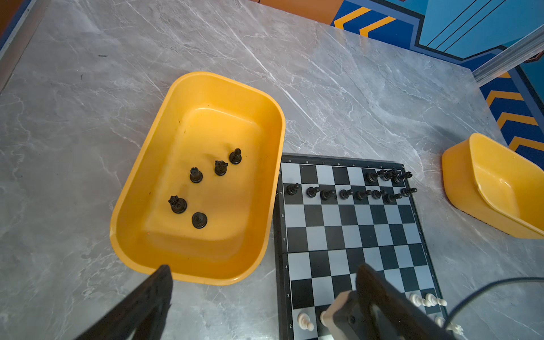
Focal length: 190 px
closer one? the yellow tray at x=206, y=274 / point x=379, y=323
point x=379, y=323
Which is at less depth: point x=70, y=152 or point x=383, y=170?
point x=70, y=152
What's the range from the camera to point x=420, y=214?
approx. 381 millimetres
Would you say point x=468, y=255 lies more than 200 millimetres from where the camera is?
yes
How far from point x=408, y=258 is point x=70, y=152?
approx. 531 millimetres
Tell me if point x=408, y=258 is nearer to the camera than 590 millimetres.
yes
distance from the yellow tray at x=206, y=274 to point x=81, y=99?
approx. 297 millimetres
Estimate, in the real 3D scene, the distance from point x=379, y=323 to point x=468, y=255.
approx. 477 millimetres
